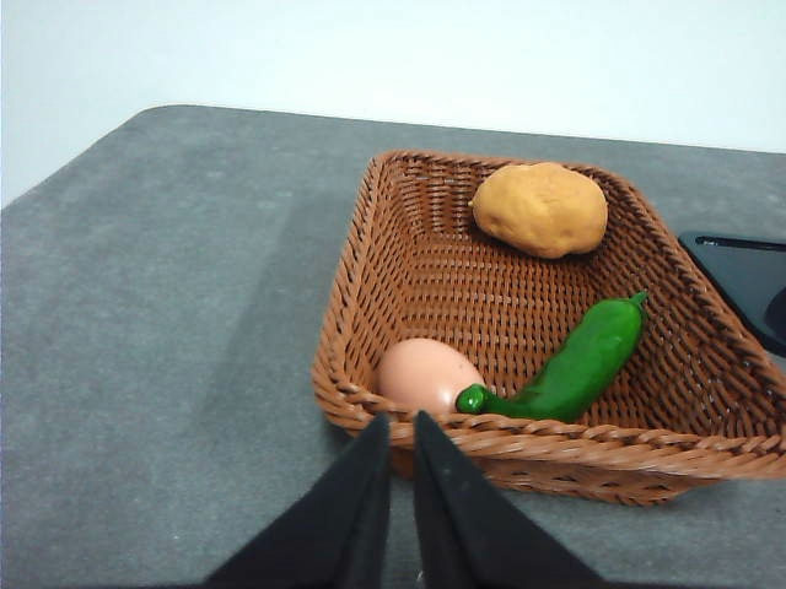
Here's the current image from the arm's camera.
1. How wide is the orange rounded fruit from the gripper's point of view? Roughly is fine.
0.09 m or so.
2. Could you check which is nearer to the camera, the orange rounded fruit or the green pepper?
The green pepper is in front.
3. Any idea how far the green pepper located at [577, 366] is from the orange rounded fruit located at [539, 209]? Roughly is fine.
They're about 0.14 m apart.
